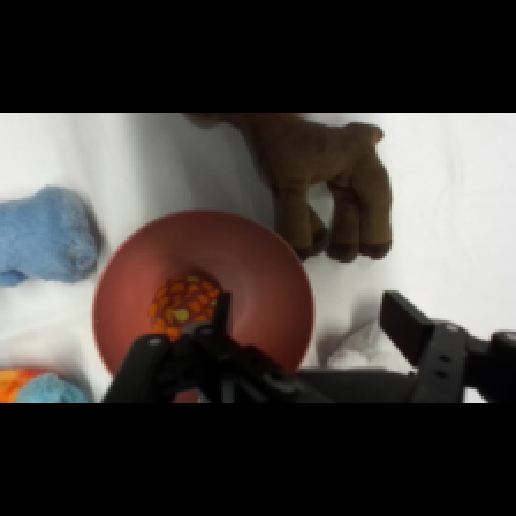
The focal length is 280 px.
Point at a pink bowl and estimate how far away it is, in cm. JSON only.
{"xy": [272, 300], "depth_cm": 27.6}
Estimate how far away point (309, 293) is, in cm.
23.1
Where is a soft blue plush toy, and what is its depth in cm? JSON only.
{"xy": [47, 236], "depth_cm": 21.1}
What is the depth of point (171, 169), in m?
0.26
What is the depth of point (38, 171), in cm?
24.8
